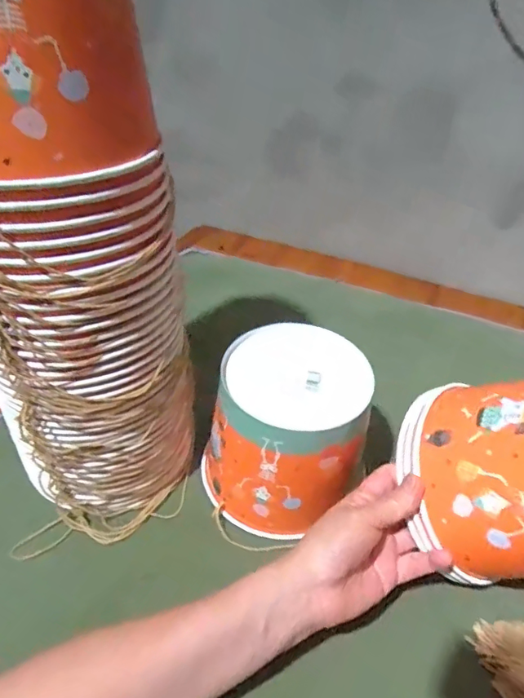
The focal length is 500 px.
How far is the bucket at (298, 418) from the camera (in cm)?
47.0
